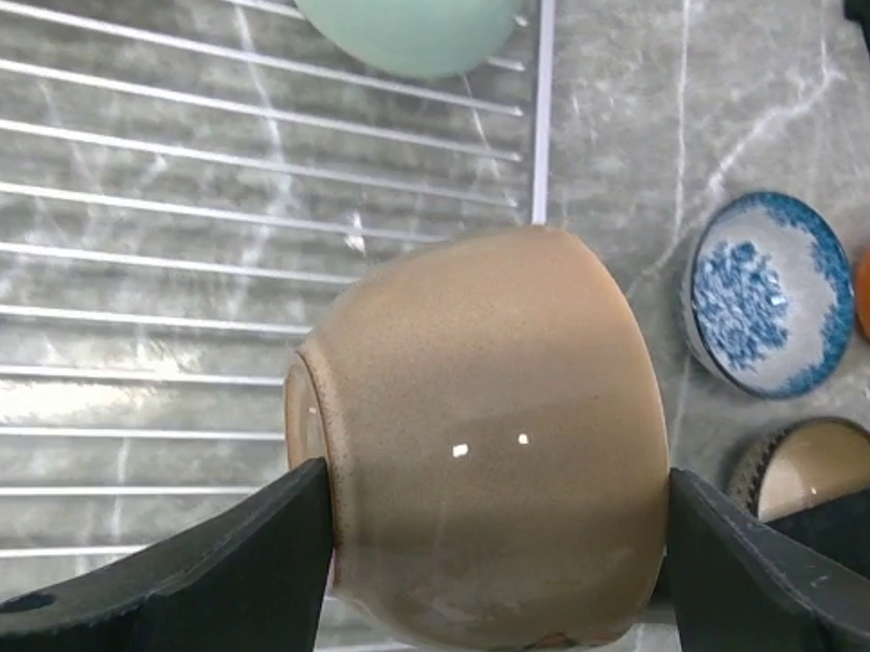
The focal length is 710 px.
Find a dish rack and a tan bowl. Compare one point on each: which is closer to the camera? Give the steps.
Dish rack: pixel (182, 167), depth ≈ 33.1 cm
Tan bowl: pixel (473, 392), depth ≈ 13.6 cm
Comparison: 13.6 < 33.1
Closer to the camera: tan bowl
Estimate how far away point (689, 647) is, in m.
0.126
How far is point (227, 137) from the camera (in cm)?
33.9
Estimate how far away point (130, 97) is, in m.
0.323
